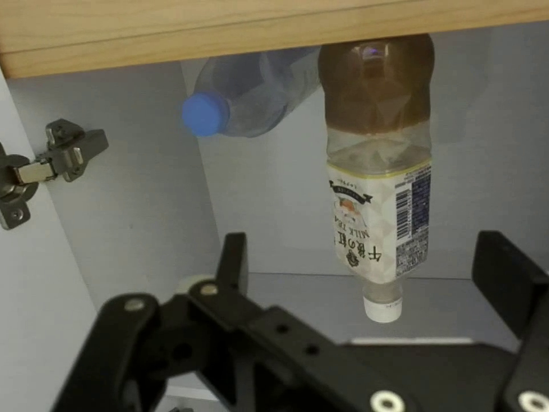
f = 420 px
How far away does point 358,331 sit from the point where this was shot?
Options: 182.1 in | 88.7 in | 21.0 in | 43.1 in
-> 21.0 in
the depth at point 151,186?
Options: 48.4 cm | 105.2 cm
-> 48.4 cm
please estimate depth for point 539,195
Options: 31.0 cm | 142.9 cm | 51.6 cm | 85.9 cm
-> 51.6 cm
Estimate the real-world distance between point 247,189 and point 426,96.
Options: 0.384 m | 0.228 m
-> 0.384 m
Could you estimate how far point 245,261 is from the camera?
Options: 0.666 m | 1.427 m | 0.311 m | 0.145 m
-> 0.145 m
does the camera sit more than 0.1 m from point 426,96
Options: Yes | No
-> Yes
